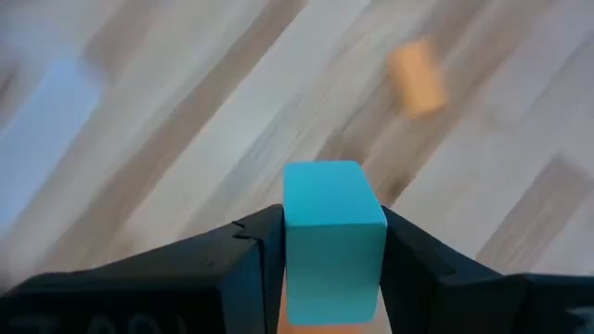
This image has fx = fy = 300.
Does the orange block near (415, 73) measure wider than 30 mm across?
Yes
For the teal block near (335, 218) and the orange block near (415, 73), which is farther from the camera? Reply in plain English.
The orange block is farther.
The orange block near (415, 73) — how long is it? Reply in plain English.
It's 63 mm long.
